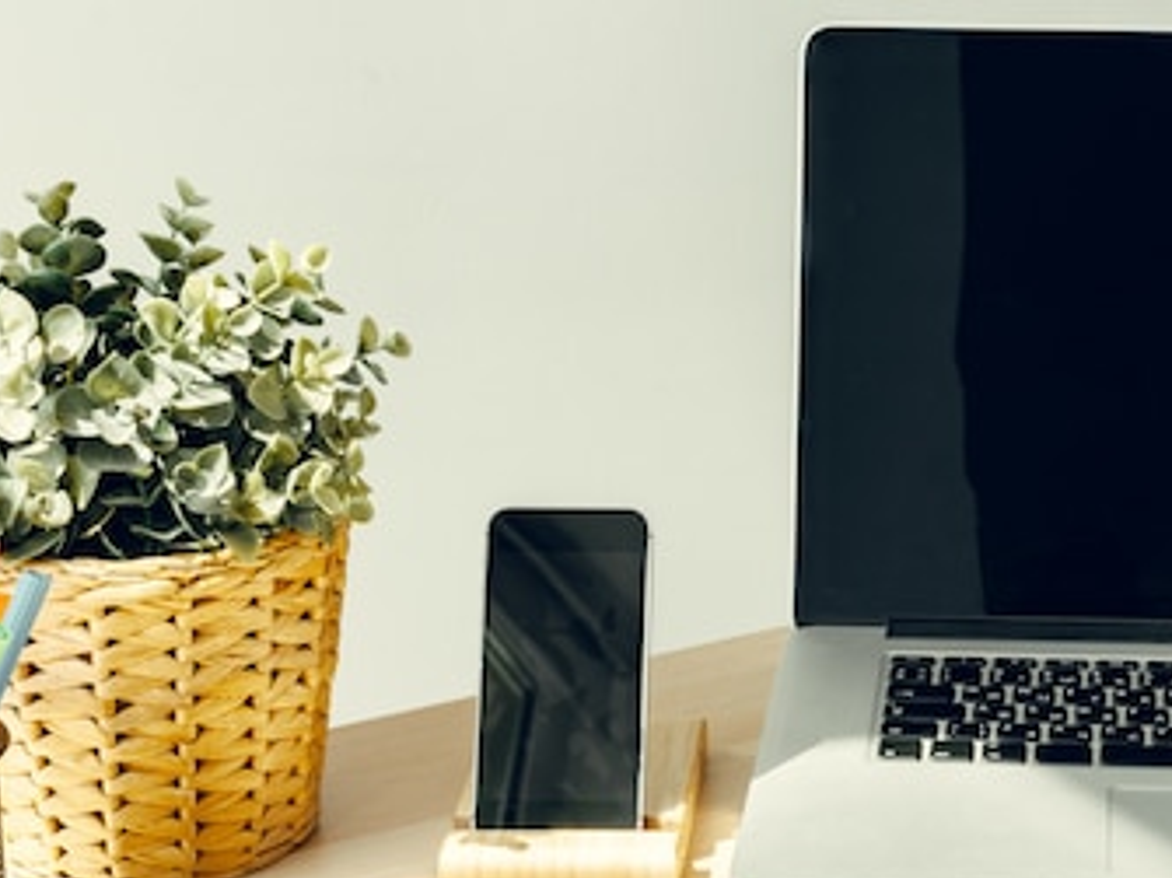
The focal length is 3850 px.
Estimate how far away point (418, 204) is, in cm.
187.3
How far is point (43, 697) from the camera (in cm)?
131.3
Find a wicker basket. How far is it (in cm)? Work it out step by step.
Pixel: (169, 715)
Endpoints: (19, 872), (337, 533)
Span in the image = √((337 - 19)² + (872 - 533)²) = 465 px
Actual span ≈ 16.1 cm
Depth = focal length × actual span / span in the image = 3850 × 16.1 / 465 = 133.3 cm
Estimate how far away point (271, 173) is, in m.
1.833
